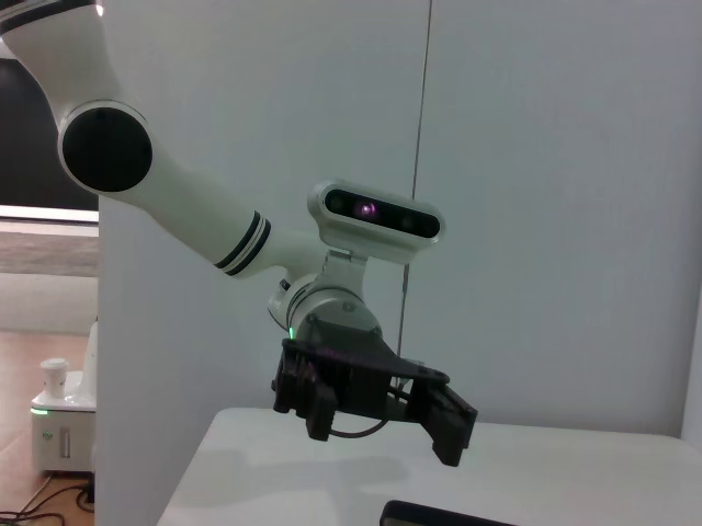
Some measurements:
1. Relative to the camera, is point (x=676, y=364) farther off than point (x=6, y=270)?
no
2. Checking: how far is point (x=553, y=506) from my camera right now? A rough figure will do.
It's 645 mm away.
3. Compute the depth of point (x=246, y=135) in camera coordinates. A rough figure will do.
It's roughly 814 mm from the lens.
